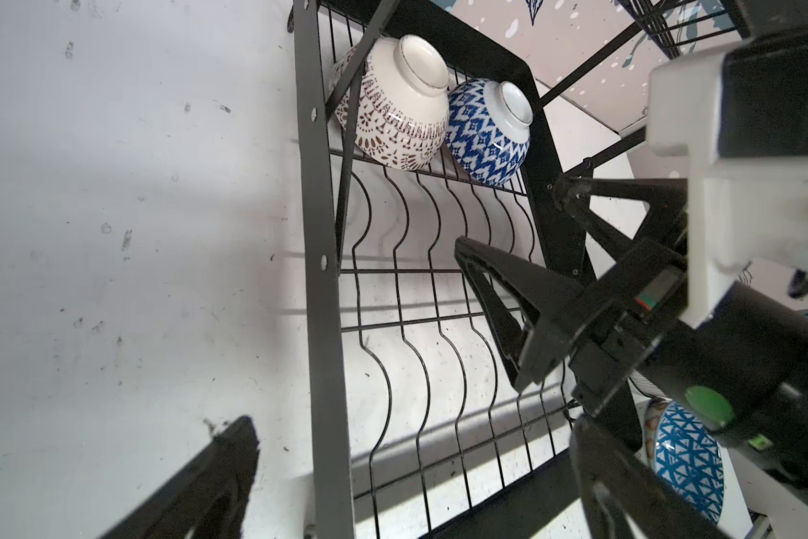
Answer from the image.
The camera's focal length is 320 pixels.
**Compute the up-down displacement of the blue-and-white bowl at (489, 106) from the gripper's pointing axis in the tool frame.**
up by 0.058 meters

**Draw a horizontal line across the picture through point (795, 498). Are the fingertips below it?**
no

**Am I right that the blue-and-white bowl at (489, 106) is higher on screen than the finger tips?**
yes

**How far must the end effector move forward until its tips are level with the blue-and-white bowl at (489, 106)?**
roughly 0.278 meters

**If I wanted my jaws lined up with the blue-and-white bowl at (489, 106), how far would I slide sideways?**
right by 0.079 meters

